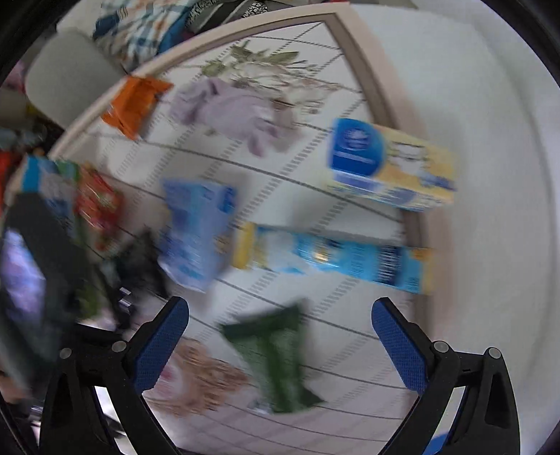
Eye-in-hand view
### From where the camera sits, does the yellow-blue box @ 393,167 lie nearer than the blue tissue pack @ 198,232? (Y/N)
Y

### closer to camera: the orange packet @ 135,102 or the lilac cloth @ 238,113?
the lilac cloth

### Is distance camera to the dark green packet @ 278,355 smaller than 7 centimeters? (Y/N)
N

### Tell me the distance between the camera and the long blue-yellow packet @ 335,259.
roughly 17.5 centimeters

### Estimate the camera's range to the surface at 455,175.
roughly 16.8 centimeters

### If I'm looking through this camera, how far away is the surface at 244,206?
roughly 20.4 centimeters

### How far off is the surface at 372,79 from whoever took this picture?
roughly 17.8 centimeters

